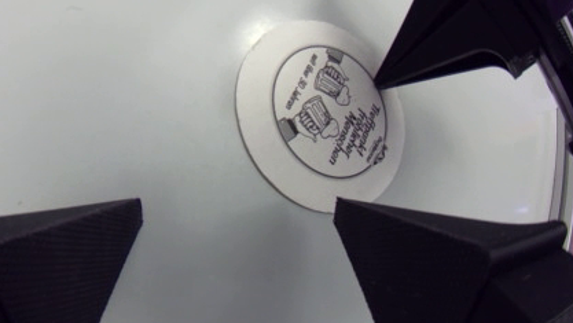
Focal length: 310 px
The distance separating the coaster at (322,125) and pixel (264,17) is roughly 63 millimetres.
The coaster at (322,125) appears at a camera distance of 153 millimetres.
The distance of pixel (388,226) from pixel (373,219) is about 8 millimetres.
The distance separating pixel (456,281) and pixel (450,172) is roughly 159 millimetres.
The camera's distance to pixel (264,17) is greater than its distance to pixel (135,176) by 35 millimetres.
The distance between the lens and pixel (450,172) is 193 millimetres.
